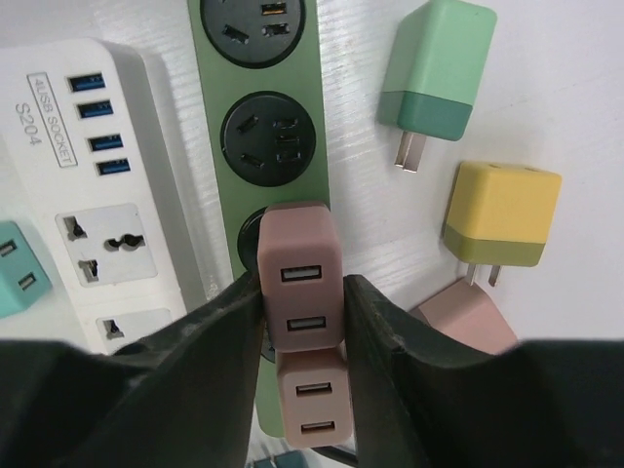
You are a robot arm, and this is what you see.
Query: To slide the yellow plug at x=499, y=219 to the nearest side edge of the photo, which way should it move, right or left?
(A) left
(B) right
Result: (B) right
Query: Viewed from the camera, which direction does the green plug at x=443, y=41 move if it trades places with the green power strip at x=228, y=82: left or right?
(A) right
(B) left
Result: (B) left
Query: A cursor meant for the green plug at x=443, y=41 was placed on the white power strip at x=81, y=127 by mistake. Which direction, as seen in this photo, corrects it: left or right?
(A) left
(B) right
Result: (B) right
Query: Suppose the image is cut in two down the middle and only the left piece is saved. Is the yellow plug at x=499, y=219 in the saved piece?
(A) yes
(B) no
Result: (B) no
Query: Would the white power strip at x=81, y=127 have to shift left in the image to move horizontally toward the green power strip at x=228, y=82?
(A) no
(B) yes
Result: (A) no
